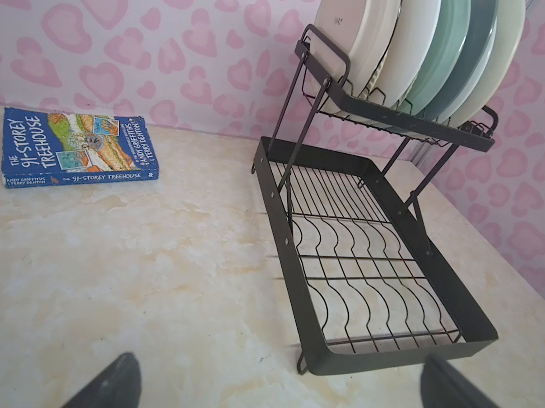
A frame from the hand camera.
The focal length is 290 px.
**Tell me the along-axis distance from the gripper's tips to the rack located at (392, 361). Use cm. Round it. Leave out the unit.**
18

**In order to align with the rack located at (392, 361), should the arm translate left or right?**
right

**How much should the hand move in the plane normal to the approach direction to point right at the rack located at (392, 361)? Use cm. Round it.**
14 to the right, 24 down

